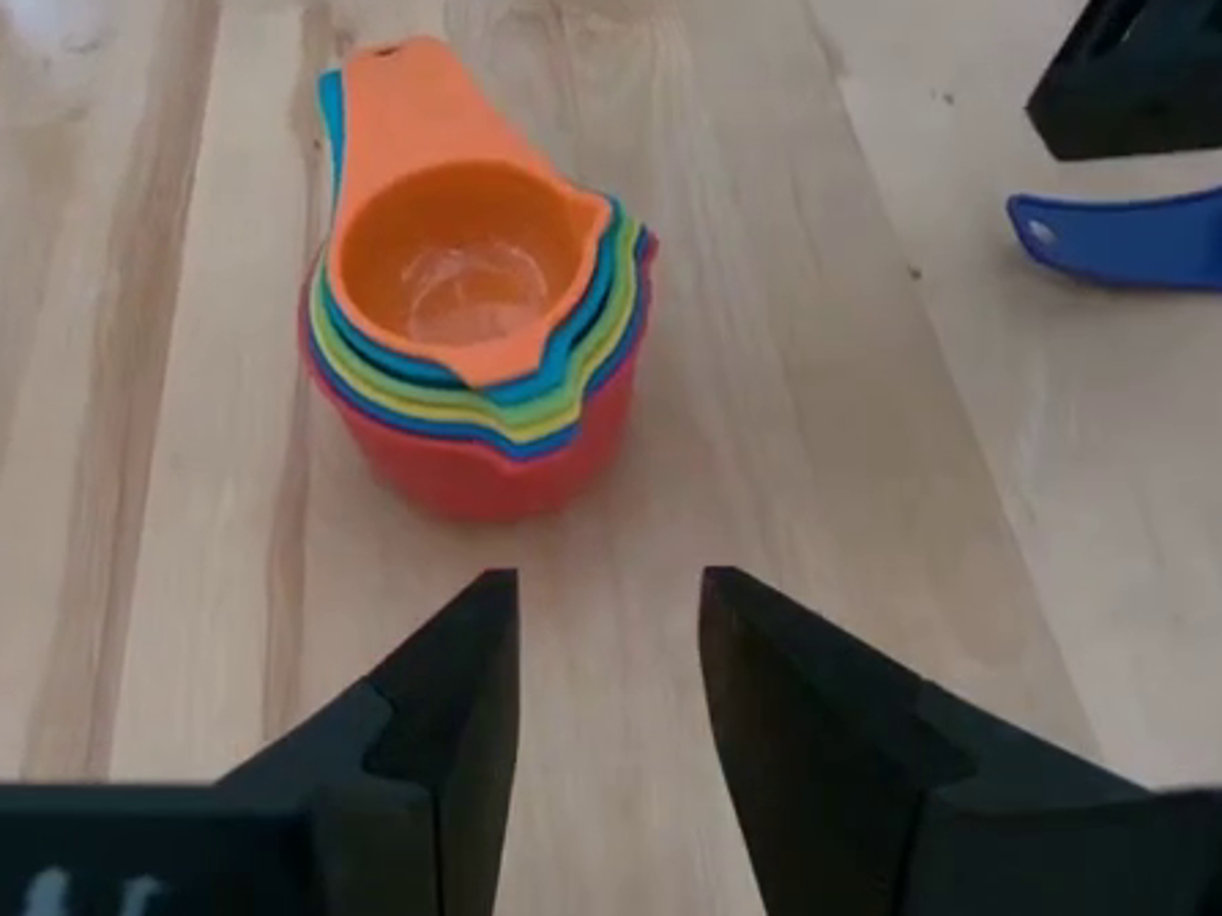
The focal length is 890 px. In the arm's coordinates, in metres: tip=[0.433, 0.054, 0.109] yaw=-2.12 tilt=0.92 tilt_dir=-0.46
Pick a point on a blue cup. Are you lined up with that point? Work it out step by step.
Blue cup: at (1212, 241)
Where the gripper would land, going straight down: (623, 783)
Gap right in the picture ≈ 0.187 m
Gap up in the picture ≈ 0.152 m
Picture right, in the arm's axes = (cos(yaw), sin(yaw)) = (cos(-2.12), sin(-2.12)) = (-0.522, -0.853)
Picture up, in the arm's axes = (-sin(yaw), cos(yaw)) = (0.853, -0.522)
Move = gap right * picture right + gap up * picture up = 0.187 * (-0.522, -0.853) + 0.152 * (0.853, -0.522) = (0.032, -0.239) m
New position = tip + move = (0.433, 0.054) + (0.032, -0.239) = (0.465, -0.185) m
Length of the move = sqrt(0.032^2 + (-0.239)^2) = 0.241 m
Lined up (within 0.02 m)? 0.241 >= 0.02, so no
